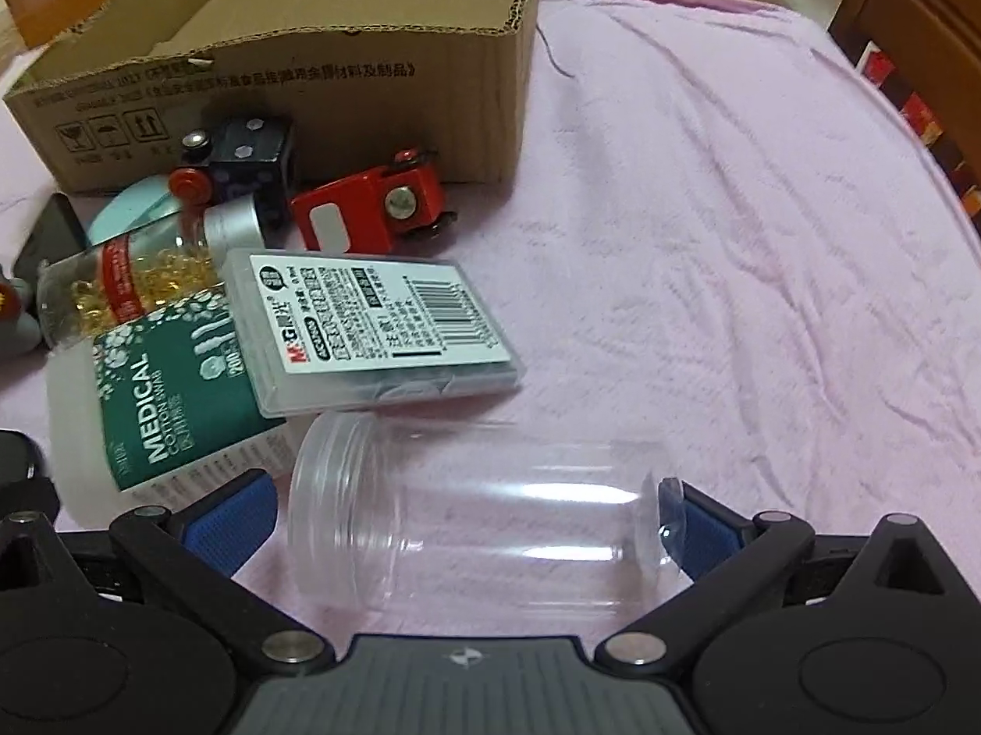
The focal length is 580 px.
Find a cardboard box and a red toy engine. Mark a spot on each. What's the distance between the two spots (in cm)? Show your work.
Cardboard box: pixel (318, 32), depth ~ 17.9 cm
Red toy engine: pixel (361, 211), depth ~ 18.8 cm
Gap across the image ~ 6.8 cm
Depth gap = 18.8 - 17.9 = 0.9 cm
Total distance = sqrt(gap across the image**2 + depth gap**2) = sqrt(6.8**2 + 0.9**2) = 6.9 cm
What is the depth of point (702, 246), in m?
0.221
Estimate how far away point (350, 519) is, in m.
0.140
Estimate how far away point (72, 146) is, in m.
0.229
